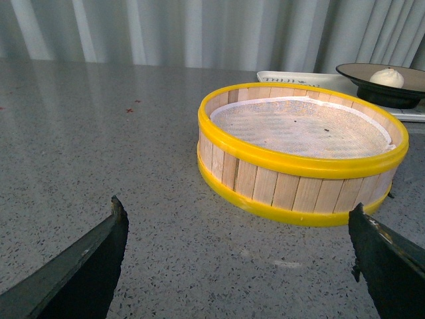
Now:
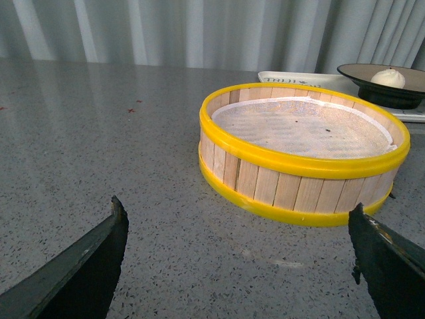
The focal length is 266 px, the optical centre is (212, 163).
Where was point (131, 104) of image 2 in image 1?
[130, 104]
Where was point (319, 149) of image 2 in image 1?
[318, 148]
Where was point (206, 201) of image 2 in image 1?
[204, 201]
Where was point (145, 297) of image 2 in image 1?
[143, 298]
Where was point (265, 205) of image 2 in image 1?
[263, 205]
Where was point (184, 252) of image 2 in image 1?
[183, 252]
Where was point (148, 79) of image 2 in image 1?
[147, 79]
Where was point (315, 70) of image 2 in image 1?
[314, 70]
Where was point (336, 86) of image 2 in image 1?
[335, 85]
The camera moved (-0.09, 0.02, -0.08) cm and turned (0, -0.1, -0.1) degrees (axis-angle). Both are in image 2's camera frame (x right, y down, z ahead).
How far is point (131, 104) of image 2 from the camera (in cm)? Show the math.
Same point in image 1: (130, 104)
Lens distortion: small
With the camera's turn undone = (130, 104) rotated by (0, 0.1, 0.1) degrees = (131, 104)
Disparity in x = 131 - 131 = 0 px, too small to triangulate
Depth ≈ 47.0 cm
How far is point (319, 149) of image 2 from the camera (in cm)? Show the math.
Same point in image 1: (318, 148)
Lens distortion: small
With the camera's turn undone = (318, 148) rotated by (0, 0.1, 0.1) degrees = (319, 148)
Disparity in y = 148 - 149 = -1 px, too small to triangulate
Depth ≈ 29.7 cm
